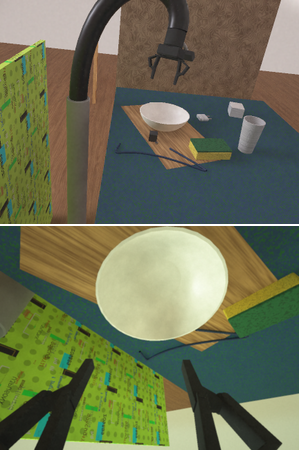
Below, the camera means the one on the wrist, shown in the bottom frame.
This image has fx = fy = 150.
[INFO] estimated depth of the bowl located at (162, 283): 10 inches.
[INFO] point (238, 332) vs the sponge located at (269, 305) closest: The sponge located at (269, 305).
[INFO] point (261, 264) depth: 9 inches.
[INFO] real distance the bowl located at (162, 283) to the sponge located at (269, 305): 7 inches.
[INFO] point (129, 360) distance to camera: 38 inches.
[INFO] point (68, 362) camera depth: 24 inches.
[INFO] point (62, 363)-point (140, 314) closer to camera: Point (140, 314).
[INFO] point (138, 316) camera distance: 11 inches.
